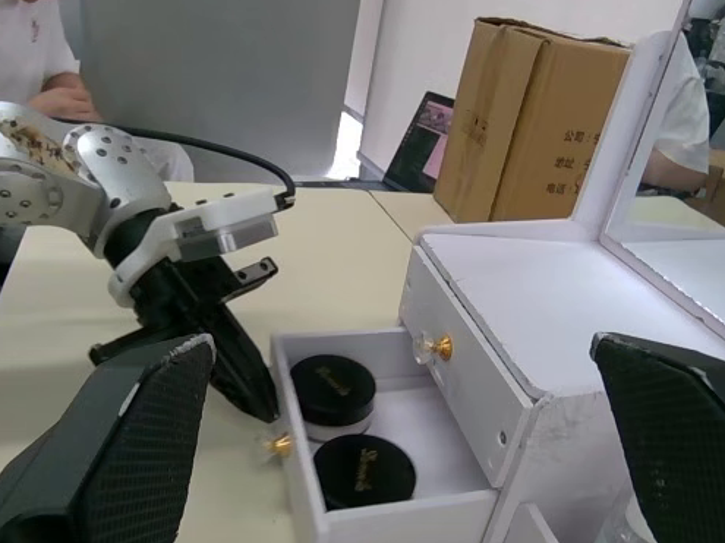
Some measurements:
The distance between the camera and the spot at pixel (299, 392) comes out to 12.9 inches.
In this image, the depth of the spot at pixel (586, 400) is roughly 9.4 inches.
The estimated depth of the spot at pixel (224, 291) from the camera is 13.4 inches.
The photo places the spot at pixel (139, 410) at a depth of 2.8 inches.
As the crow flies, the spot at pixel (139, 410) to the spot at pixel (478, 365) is 8.6 inches.
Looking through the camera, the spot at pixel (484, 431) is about 10.4 inches away.
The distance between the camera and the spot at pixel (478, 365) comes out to 10.7 inches.
